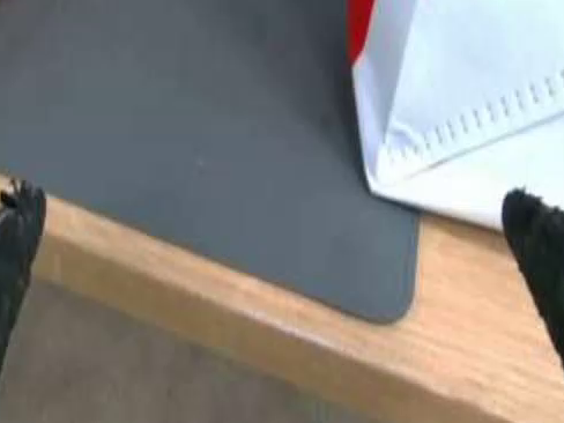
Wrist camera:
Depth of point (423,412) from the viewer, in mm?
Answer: 205 mm
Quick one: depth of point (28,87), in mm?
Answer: 257 mm
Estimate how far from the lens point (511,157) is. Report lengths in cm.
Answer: 22.6 cm
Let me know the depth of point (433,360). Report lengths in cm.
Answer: 20.6 cm
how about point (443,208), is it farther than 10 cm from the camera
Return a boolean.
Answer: true
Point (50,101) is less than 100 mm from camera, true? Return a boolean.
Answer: false
